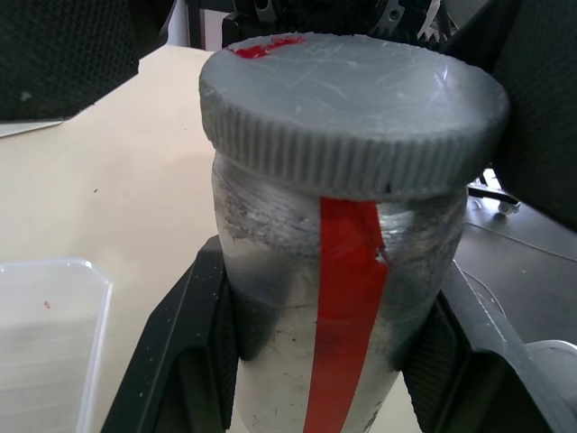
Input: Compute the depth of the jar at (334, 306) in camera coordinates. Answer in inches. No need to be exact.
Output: 2in
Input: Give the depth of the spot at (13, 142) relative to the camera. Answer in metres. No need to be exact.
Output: 0.34m
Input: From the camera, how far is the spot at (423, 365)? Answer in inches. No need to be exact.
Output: 3in
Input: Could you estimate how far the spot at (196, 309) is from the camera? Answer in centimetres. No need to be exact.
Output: 6cm
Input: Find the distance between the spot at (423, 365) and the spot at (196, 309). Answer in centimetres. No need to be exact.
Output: 5cm
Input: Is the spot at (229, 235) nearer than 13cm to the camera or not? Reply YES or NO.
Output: YES
